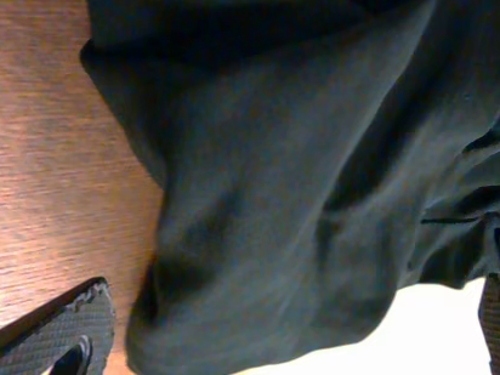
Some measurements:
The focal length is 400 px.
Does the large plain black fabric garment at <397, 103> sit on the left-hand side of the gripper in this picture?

Nope.

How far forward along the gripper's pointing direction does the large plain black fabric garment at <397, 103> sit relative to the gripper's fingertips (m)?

0.106m.

